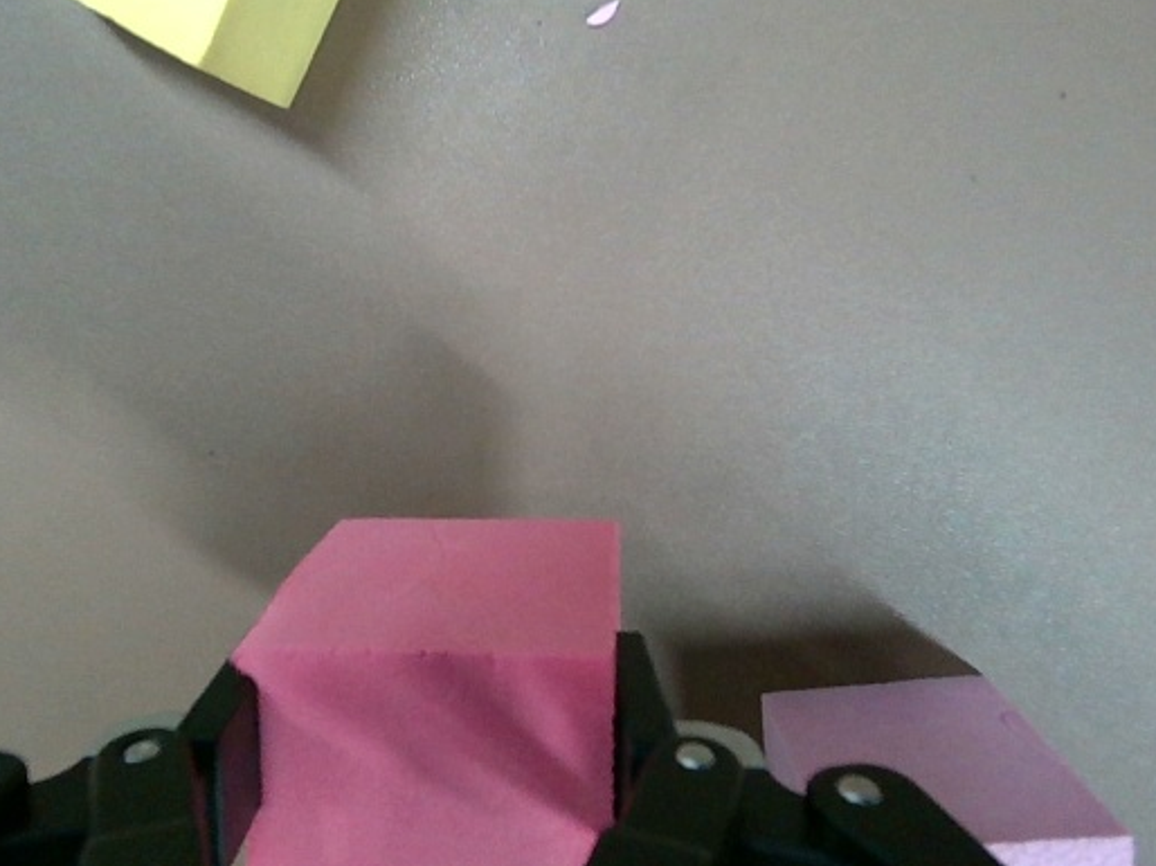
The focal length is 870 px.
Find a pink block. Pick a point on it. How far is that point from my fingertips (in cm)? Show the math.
Where the fingertips would meet: at (445, 698), depth ≈ 16.4 cm
Pink block: at (430, 662), depth ≈ 12.6 cm
Ahead = object depth - fingertip depth = 12.6 - 16.4 = -3.8 cm
Right of the fingertips ≈ 0.0 cm
Down from the fingertips ≈ -2.0 cm
Straight-line distance = sqrt(ahead^2 + right^2 + down^2) = sqrt((-3.8)^2 + 0.0^2 + (-2.0)^2) = 4.3 cm
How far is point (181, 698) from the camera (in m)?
0.250
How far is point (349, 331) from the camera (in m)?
0.227
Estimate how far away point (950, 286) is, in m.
0.217
